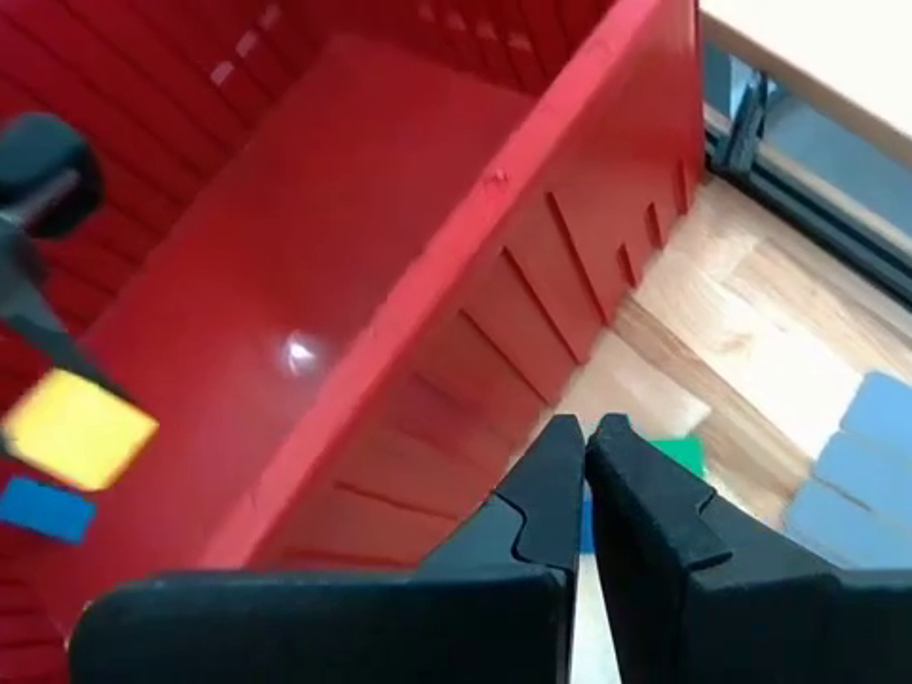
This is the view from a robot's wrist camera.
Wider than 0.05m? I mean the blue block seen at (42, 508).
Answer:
no
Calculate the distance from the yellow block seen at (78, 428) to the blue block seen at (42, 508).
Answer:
0.285m
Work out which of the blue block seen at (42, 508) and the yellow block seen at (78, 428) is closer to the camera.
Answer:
the yellow block
